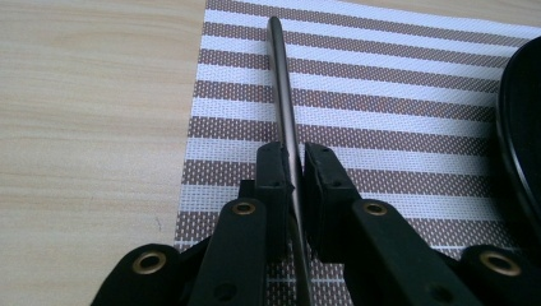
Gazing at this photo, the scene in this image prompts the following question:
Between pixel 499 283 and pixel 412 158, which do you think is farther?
pixel 412 158

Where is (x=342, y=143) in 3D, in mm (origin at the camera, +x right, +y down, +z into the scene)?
(35, -5, 134)

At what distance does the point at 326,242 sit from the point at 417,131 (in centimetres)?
9.5

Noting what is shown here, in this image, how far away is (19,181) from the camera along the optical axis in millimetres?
106

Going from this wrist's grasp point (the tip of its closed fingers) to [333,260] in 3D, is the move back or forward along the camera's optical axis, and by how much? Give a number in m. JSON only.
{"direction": "back", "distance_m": 0.030}

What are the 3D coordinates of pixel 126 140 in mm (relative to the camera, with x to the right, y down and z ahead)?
(-63, -5, 120)

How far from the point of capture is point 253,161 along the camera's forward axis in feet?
0.405

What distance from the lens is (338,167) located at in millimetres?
86

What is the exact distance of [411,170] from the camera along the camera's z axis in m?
0.132

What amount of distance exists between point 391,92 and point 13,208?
179 millimetres

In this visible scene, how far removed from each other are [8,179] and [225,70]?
4.03 inches

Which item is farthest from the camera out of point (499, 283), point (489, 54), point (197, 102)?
point (489, 54)

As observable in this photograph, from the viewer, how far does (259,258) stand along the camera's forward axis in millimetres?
55

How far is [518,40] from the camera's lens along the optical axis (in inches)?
7.75

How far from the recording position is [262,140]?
0.129 m

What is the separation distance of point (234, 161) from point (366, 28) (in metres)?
0.129

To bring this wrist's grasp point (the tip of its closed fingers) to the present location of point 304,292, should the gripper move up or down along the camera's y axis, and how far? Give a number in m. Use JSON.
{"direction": "down", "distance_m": 0.035}

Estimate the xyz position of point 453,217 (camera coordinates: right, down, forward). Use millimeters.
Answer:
(82, 29, 123)

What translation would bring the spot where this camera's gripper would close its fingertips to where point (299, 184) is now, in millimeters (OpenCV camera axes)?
(0, 3, -17)

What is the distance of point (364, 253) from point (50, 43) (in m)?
0.173

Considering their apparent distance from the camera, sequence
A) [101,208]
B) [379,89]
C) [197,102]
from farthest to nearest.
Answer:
[379,89] → [197,102] → [101,208]

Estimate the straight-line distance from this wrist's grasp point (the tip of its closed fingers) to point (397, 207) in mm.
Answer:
50

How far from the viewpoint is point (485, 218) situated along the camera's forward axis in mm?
125

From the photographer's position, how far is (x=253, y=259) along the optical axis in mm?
55

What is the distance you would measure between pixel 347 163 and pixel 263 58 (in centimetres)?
7.5

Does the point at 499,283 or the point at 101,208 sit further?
the point at 101,208

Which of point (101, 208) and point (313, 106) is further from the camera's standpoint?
point (313, 106)
